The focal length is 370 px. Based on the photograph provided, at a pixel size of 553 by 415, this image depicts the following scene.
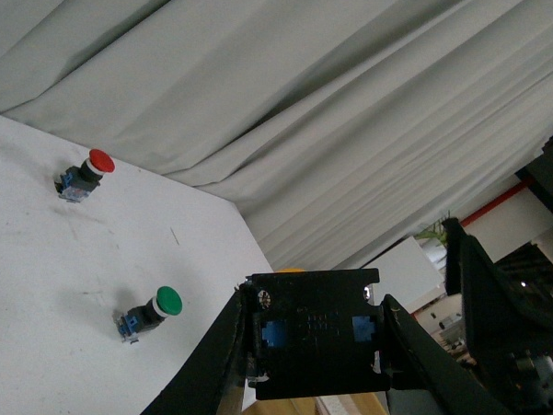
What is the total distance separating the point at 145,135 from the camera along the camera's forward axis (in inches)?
25.20

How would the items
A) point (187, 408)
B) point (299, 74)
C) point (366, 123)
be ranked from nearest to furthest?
point (187, 408) → point (299, 74) → point (366, 123)

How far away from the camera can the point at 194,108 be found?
24.85 inches

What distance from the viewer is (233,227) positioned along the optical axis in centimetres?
99.9

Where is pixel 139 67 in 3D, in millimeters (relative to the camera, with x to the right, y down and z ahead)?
(-187, -191, 502)

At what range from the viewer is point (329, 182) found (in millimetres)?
1055

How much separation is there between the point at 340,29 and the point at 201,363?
25.84 inches

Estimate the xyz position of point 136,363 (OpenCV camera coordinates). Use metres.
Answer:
(-0.166, 0.185, 0.427)

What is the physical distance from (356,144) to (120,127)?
631 mm

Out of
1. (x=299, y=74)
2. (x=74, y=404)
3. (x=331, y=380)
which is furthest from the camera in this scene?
(x=299, y=74)

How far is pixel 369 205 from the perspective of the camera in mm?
1393

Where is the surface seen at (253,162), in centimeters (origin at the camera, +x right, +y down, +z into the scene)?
(-5.5, -10.8, 88.4)

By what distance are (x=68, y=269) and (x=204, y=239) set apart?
37.9cm

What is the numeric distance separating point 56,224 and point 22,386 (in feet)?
0.666

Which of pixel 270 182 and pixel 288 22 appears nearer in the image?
pixel 288 22

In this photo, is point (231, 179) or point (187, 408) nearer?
point (187, 408)

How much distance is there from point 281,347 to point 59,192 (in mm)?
502

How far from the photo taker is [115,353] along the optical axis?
41.1 cm

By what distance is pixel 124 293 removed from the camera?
48.4cm

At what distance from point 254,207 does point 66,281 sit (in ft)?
2.335

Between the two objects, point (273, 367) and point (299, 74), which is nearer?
point (273, 367)

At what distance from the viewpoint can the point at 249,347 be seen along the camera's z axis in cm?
8.7

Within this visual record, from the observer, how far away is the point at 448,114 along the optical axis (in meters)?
1.064
